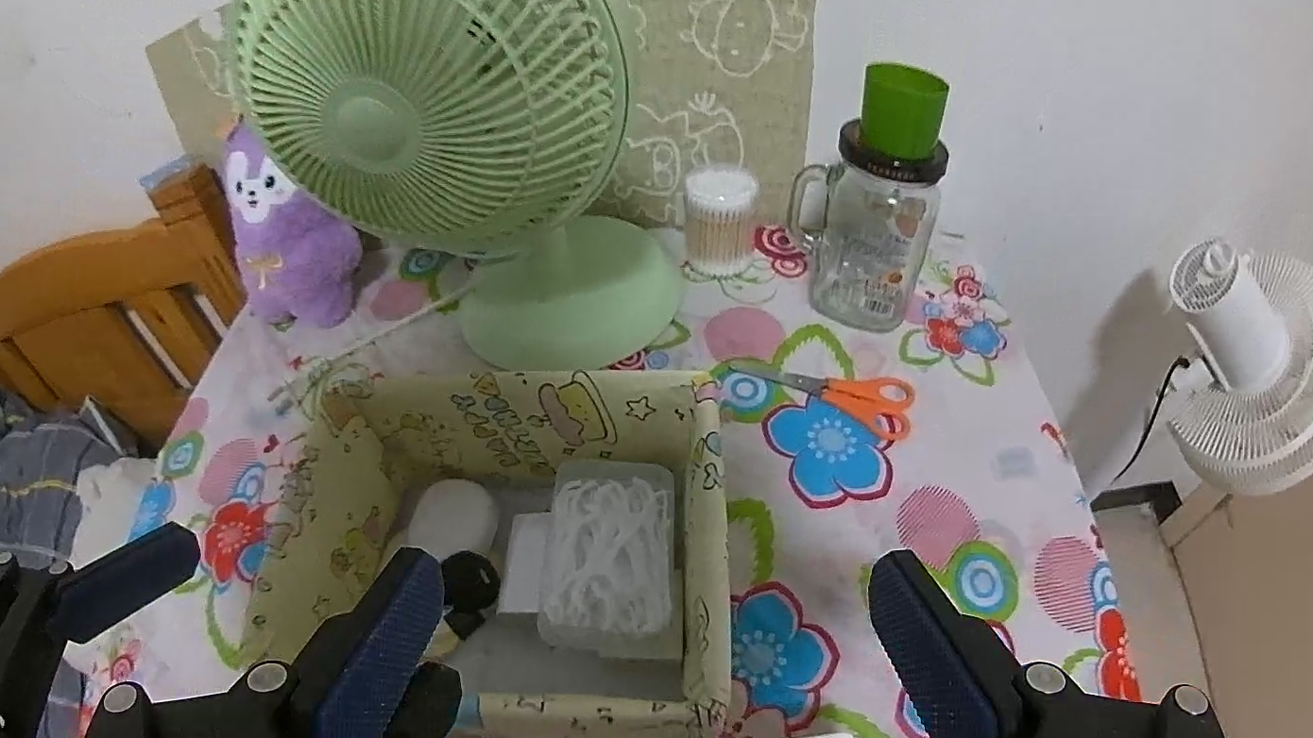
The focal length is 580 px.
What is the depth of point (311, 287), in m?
0.415
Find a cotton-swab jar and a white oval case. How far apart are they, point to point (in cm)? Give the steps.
Cotton-swab jar: at (721, 219), depth ≈ 40.9 cm
White oval case: at (456, 516), depth ≈ 28.5 cm
Gap across the image ≈ 24.4 cm
Depth gap = 40.9 - 28.5 = 12.4 cm
Straight-line distance = √(gap across the image² + depth gap²) = √(24.4² + 12.4²) = 27.4 cm
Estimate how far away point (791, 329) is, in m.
0.411
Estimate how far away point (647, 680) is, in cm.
25.6
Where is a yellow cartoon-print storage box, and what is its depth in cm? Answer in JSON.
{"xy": [702, 507], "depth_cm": 22.3}
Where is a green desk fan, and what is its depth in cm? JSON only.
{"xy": [433, 61], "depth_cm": 18.6}
